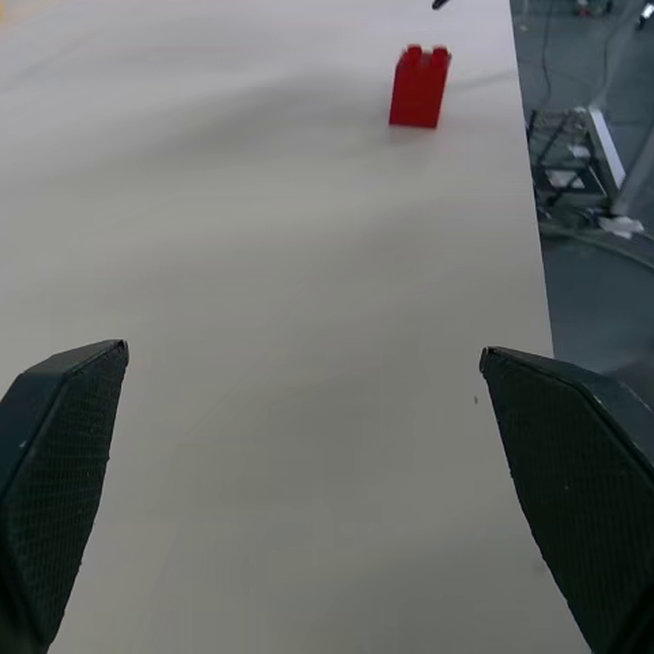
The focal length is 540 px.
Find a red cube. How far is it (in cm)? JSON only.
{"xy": [420, 86], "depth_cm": 32.6}
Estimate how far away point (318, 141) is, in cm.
33.7
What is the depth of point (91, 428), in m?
0.081
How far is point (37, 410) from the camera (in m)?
0.068
